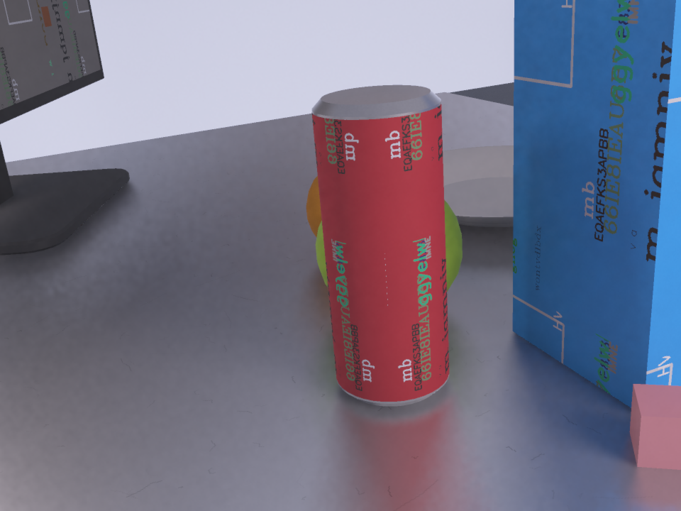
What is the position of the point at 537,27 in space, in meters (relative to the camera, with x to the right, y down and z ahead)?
(0.084, -0.097, 0.318)

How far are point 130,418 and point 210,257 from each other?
0.660 feet

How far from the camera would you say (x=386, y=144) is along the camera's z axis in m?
0.285

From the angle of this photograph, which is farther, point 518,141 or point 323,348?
point 323,348

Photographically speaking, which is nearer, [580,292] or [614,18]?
[614,18]

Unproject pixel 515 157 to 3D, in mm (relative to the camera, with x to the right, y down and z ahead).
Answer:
(83, -46, 352)

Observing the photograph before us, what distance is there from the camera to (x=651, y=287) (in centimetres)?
28.9

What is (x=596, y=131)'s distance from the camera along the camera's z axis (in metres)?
0.299

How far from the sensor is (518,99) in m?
0.340

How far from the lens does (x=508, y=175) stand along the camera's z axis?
642 mm

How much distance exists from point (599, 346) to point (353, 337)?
108 mm

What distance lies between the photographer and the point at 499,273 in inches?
18.10

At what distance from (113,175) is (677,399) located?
1.929 feet

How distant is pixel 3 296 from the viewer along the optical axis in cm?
48.9

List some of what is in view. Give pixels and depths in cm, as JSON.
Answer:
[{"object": "can", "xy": [384, 240], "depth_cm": 29.9}]

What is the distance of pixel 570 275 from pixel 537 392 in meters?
0.054

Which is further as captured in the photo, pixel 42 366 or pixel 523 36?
pixel 42 366

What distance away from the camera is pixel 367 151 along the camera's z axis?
28.6 cm
